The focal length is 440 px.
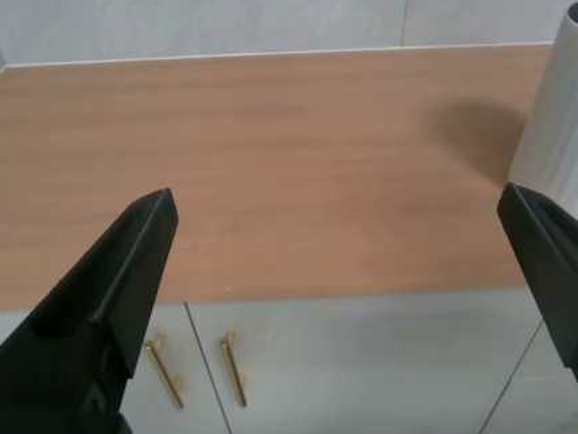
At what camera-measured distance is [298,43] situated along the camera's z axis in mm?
862

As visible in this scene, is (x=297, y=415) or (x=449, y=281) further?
(x=297, y=415)

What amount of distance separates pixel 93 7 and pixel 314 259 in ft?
2.224

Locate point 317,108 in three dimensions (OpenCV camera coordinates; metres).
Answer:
(0.045, -0.172, 0.692)

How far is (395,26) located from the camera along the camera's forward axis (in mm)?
844

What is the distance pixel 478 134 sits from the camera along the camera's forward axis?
618 mm

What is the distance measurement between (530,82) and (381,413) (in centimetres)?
60.7

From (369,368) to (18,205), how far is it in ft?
1.576

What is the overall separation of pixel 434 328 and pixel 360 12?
61.7cm

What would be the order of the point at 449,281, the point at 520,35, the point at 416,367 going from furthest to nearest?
1. the point at 520,35
2. the point at 416,367
3. the point at 449,281

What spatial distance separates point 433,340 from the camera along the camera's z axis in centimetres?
50.6

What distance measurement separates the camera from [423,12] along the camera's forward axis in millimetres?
825

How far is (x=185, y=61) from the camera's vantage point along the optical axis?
2.819 ft

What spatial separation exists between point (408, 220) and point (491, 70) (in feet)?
1.522

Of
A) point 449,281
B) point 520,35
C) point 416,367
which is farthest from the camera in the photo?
point 520,35

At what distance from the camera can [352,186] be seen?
0.538 metres

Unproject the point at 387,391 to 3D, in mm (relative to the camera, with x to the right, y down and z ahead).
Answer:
(140, 249, 611)

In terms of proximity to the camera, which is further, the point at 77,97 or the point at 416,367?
the point at 77,97

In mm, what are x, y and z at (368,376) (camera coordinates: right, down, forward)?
(105, 212, 572)

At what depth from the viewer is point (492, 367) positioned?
1.873ft

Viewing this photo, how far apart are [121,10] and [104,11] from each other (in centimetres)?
3.3

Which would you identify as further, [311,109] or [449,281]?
[311,109]

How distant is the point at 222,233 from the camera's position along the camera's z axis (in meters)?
0.483
